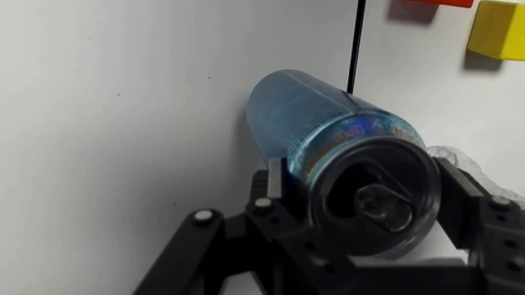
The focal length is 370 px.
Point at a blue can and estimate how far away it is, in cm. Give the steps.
Pixel: (363, 171)
Edge pixels: (307, 203), (380, 108)
Span in pixels = sqrt((380 - 307)**2 + (203 - 108)**2) = 120 px
Physical span ~ 4.9 cm
Depth = focal length * physical span / span in pixels = 370 * 4.9 / 120 = 15.1 cm
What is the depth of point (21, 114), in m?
0.333
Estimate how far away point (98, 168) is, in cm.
36.6
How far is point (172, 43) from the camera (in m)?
0.331
